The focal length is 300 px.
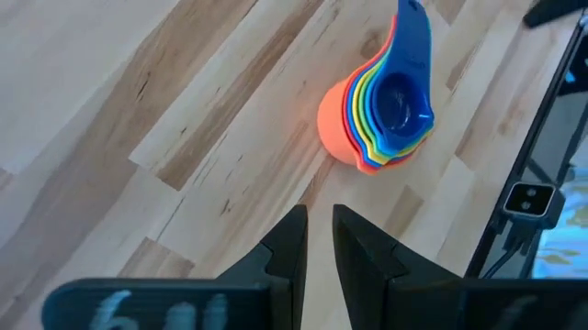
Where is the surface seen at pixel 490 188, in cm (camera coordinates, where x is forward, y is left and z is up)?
(36.6, -24.0, -2.6)

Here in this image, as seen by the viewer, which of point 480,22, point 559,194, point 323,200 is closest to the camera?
point 323,200

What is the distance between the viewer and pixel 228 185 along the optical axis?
24.5 centimetres

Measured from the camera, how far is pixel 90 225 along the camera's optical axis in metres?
0.208

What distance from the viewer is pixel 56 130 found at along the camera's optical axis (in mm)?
202

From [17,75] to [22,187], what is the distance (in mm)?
74

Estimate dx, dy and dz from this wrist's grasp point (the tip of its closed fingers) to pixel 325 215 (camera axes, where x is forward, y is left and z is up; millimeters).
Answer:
(169, -18, -26)

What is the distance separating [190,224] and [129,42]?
0.145 metres

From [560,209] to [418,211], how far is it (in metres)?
0.164

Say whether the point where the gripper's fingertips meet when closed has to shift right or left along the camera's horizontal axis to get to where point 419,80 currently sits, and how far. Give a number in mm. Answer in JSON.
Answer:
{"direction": "right", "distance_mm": 87}

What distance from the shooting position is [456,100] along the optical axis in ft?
1.134

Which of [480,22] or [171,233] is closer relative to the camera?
[171,233]

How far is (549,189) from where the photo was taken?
329 millimetres

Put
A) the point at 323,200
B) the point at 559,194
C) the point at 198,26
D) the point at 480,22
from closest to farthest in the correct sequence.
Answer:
the point at 198,26 → the point at 323,200 → the point at 559,194 → the point at 480,22

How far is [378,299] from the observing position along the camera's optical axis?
0.065 metres

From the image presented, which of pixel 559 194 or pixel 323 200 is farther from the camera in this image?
pixel 559 194

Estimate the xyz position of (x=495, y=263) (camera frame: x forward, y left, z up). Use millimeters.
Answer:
(345, -234, -113)

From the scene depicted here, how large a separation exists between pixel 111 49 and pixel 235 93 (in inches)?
3.69

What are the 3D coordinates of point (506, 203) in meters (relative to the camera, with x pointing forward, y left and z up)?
(0.357, -0.255, -0.043)

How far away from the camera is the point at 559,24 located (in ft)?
1.402

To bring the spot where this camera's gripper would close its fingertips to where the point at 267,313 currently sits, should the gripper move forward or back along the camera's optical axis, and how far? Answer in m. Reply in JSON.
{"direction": "back", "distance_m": 0.073}

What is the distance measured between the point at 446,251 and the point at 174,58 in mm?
338

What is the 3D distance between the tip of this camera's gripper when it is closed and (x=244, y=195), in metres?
0.151

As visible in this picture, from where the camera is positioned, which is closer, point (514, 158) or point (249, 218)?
point (249, 218)

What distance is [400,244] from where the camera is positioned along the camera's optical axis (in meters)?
0.074

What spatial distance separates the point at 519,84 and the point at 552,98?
7.1 centimetres

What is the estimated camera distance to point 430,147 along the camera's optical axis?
330mm
